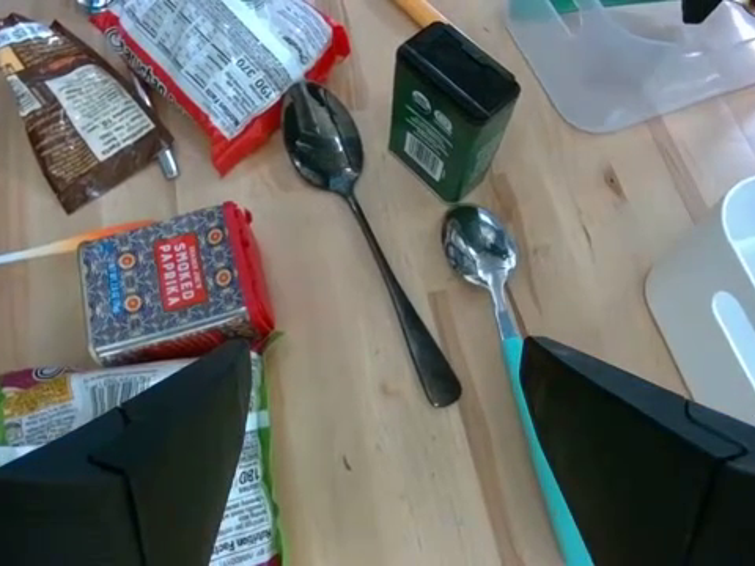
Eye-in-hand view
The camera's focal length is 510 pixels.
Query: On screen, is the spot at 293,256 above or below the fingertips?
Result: above
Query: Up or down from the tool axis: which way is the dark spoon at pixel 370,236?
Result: down
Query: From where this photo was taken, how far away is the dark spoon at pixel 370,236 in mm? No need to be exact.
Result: 295 mm
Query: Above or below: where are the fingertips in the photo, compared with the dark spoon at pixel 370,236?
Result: below
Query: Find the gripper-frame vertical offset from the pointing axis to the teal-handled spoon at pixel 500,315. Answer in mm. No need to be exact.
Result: down: 59 mm
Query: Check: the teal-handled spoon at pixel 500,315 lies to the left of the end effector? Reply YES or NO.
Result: NO
